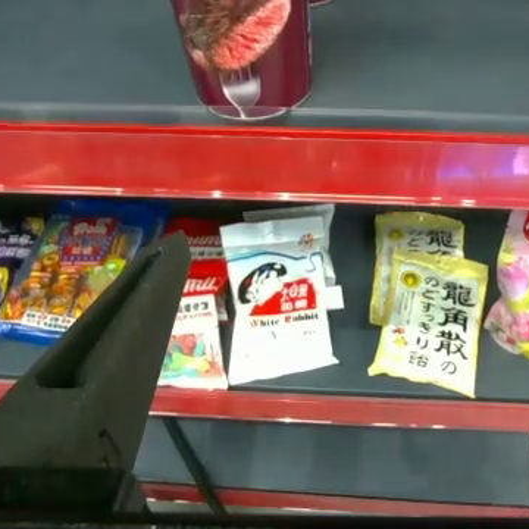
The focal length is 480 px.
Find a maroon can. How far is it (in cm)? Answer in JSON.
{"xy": [246, 36], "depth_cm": 21.7}
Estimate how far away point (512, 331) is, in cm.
60.5
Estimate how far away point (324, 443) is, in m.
0.950
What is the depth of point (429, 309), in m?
0.638
